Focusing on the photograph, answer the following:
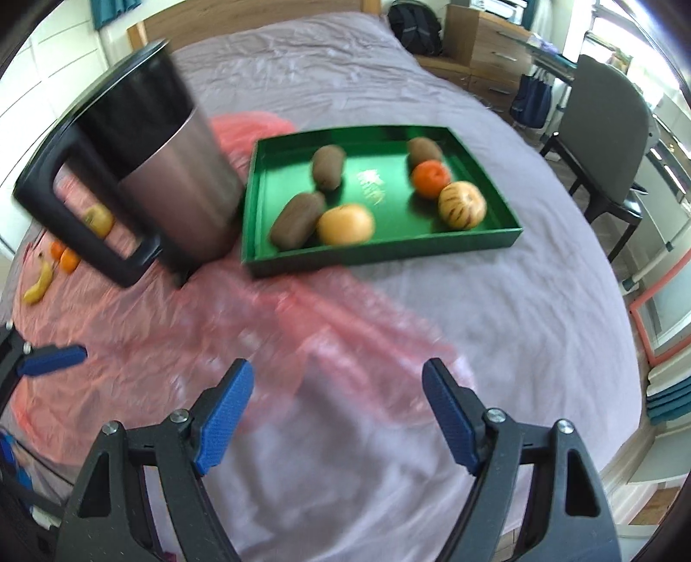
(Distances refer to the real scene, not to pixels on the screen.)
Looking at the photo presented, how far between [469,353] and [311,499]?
17.5cm

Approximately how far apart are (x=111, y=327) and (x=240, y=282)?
0.182 m

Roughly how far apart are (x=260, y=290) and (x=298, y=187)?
0.153 metres

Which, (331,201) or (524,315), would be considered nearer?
(524,315)

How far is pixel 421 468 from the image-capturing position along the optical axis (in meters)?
0.162

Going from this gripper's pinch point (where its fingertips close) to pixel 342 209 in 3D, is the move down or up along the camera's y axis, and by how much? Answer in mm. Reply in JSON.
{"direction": "up", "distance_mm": 111}

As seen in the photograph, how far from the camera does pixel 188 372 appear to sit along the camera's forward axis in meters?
0.200

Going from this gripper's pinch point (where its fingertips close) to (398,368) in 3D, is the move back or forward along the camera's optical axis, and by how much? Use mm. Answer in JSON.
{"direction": "forward", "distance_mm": 56}

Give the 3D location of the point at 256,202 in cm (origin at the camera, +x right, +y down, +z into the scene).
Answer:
(-9.6, -10.3, 29.3)

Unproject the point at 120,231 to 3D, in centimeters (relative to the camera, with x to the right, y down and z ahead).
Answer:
(-33.3, -9.0, 30.0)

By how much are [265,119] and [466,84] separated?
1490 millimetres

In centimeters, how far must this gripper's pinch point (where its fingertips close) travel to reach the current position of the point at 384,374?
7.2

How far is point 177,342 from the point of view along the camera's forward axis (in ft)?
0.721

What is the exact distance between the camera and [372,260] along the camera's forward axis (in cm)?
25.0

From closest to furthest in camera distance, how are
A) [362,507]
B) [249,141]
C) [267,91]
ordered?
[362,507], [249,141], [267,91]

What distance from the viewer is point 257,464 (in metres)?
0.169

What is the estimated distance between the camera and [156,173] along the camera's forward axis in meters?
0.161

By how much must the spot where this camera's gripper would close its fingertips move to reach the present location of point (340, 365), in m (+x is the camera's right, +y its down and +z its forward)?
(0.000, 0.012, 0.036)

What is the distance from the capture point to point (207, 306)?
221mm

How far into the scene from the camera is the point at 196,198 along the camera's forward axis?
0.695 ft

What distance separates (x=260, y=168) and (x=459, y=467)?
1.308ft

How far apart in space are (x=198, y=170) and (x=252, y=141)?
169mm

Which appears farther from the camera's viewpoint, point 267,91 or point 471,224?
point 267,91

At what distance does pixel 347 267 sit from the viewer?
25.0cm

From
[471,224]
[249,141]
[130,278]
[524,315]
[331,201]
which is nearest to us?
[130,278]

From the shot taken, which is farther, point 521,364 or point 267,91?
point 267,91

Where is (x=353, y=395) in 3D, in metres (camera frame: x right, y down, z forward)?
(0.012, 0.079, 0.187)
